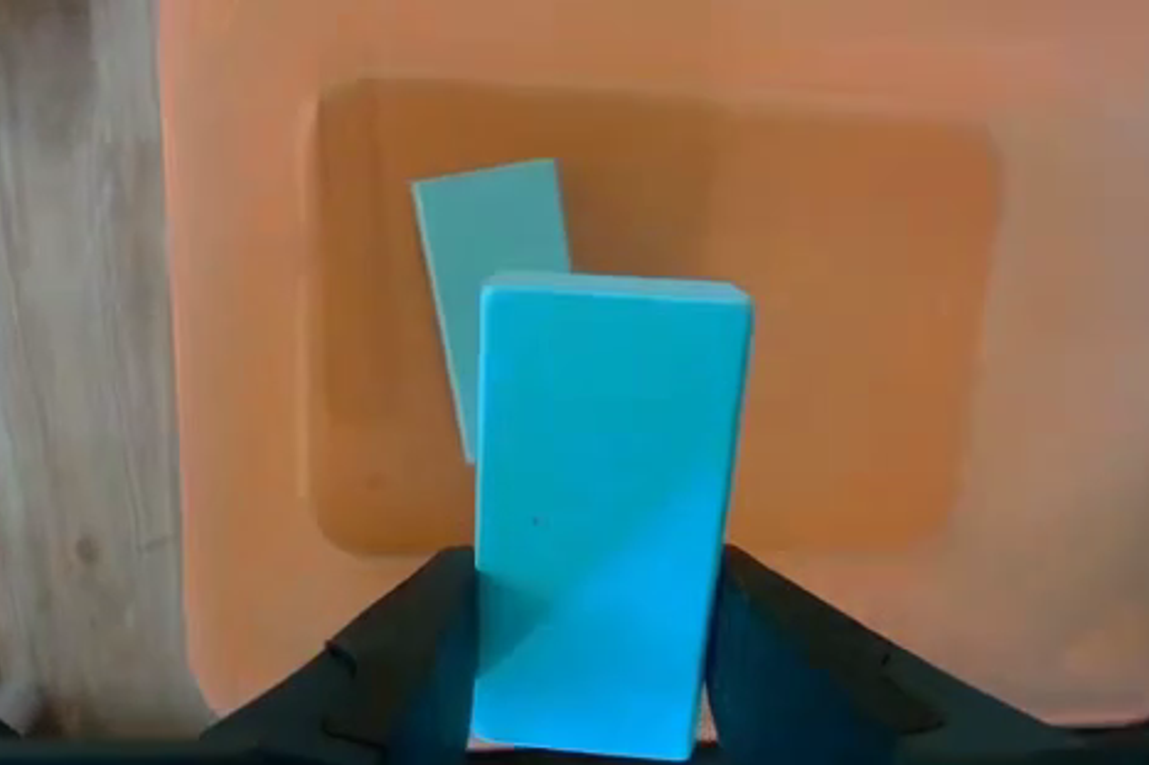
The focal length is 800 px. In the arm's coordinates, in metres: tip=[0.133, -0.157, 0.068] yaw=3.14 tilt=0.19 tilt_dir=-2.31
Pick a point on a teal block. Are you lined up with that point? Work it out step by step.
Teal block: at (604, 503)
Where the gripper would land: (594, 589)
Error right in the picture ≈ -0.002 m
Error up in the picture ≈ 0.017 m
Picture right, in the arm's axes = (cos(yaw), sin(yaw)) = (cos(3.14), sin(3.14)) = (-1.000, 0.002)
Picture up, in the arm's axes = (-sin(yaw), cos(yaw)) = (-0.002, -1.000)
Move = error right × picture right + error up × picture up = -0.002 × (-1.000, 0.002) + 0.017 × (-0.002, -1.000) = (0.002, -0.017) m
Target = tip + move = (0.133, -0.157) + (0.002, -0.017) = (0.135, -0.174) m
Length of the move = √(0.002² + (-0.017)²) = 0.017 m
Lined up (within 0.02 m)? 0.017 < 0.02, so yes
